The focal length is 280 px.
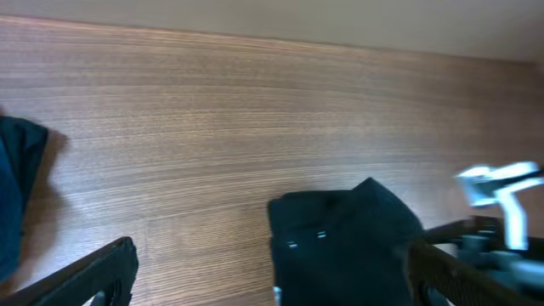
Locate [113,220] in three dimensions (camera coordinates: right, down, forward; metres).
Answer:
(-0.186, 0.078, 0.320)

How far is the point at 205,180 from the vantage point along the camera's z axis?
0.366 m

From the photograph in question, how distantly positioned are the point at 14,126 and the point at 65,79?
0.094m

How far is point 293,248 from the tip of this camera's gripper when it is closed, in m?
0.291

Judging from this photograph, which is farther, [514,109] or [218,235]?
[514,109]

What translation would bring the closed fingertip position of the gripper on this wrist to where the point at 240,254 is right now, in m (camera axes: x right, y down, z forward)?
(-0.039, 0.095, 0.255)

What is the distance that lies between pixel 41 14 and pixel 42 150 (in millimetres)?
196

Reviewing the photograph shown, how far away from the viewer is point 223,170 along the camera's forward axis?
378 mm

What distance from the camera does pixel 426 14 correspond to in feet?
1.561

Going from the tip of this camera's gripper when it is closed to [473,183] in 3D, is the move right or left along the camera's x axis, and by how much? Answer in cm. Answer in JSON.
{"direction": "right", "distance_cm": 19.0}

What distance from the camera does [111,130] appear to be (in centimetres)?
35.0

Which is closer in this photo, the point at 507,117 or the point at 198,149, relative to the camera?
the point at 198,149

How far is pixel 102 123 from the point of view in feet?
1.147

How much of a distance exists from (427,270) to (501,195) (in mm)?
230

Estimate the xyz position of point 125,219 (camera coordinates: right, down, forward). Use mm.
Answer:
(-174, 78, 324)

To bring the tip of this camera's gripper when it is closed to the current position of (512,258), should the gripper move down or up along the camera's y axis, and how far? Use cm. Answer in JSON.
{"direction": "down", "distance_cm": 5.7}

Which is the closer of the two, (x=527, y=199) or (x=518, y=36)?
(x=527, y=199)

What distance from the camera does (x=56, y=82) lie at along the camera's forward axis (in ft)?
1.142

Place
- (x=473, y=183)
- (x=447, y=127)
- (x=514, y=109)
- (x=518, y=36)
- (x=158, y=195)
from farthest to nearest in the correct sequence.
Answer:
(x=514, y=109), (x=518, y=36), (x=447, y=127), (x=158, y=195), (x=473, y=183)

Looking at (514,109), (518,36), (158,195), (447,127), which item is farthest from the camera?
(514,109)

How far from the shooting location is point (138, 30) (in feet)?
1.330

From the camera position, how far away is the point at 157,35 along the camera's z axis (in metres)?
0.412

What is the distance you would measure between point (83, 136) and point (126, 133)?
0.048m

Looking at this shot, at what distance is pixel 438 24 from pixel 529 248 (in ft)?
1.416

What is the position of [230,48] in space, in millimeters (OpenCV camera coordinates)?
(-67, -169, 444)

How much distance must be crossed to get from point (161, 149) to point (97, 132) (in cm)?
8.0

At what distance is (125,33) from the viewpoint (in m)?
0.397
